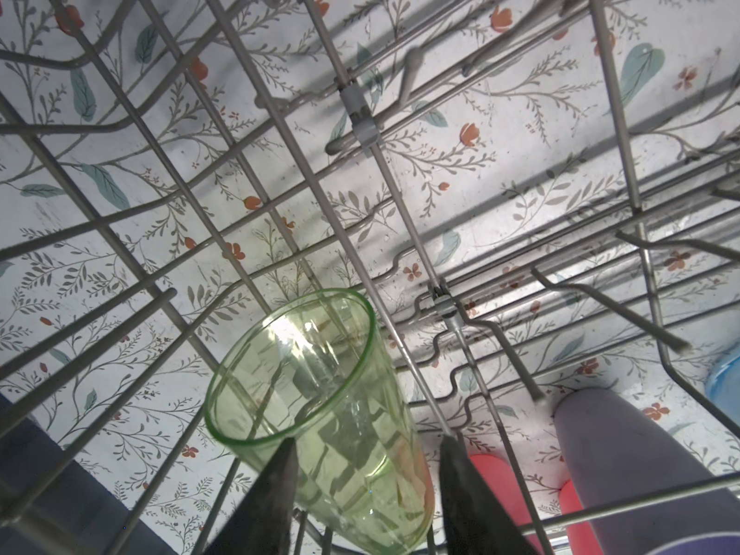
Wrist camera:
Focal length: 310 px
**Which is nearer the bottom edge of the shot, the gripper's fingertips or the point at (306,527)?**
The point at (306,527).

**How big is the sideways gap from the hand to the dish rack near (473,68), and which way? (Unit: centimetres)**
6 centimetres right.

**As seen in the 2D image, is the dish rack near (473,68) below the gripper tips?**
No.

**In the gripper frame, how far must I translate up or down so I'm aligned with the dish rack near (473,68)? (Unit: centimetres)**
11 centimetres up.

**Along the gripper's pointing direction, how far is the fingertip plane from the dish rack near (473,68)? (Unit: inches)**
5 inches.

